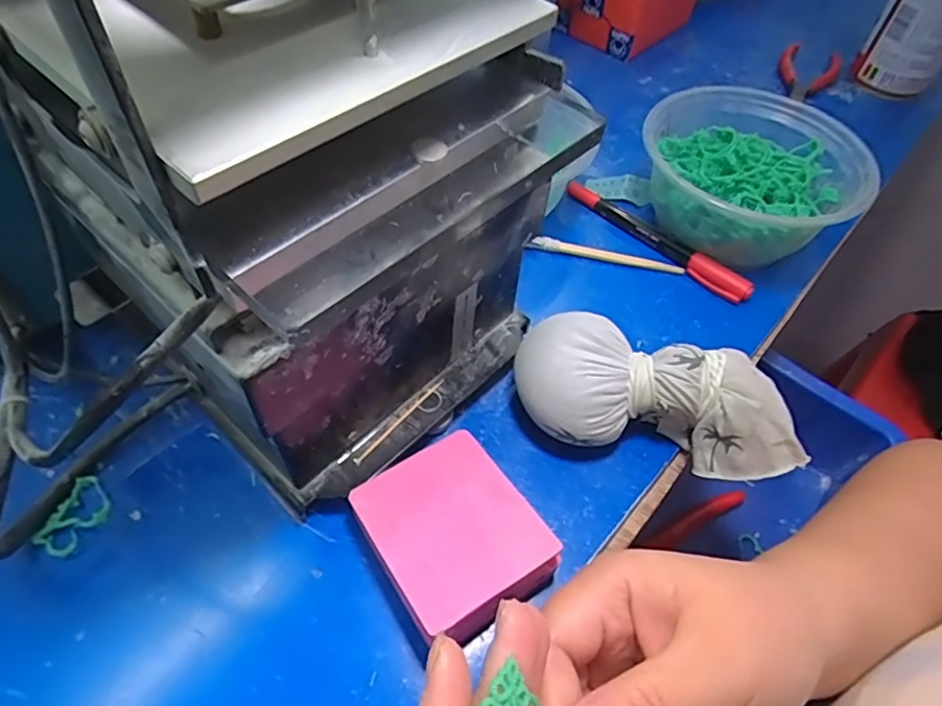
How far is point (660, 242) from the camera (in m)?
0.378
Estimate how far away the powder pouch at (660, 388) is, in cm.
29.2
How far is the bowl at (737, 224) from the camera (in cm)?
38.4
